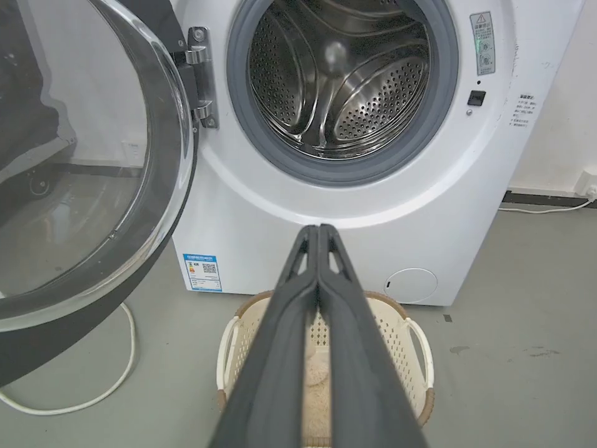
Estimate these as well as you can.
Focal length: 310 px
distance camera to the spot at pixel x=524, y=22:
35 cm
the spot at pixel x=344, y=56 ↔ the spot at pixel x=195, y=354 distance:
75 cm
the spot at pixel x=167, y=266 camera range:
81 cm
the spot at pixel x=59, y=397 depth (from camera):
55 cm
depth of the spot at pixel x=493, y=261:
83 cm
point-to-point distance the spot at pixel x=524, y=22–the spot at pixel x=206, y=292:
76 cm
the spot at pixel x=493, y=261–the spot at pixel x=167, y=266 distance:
89 cm
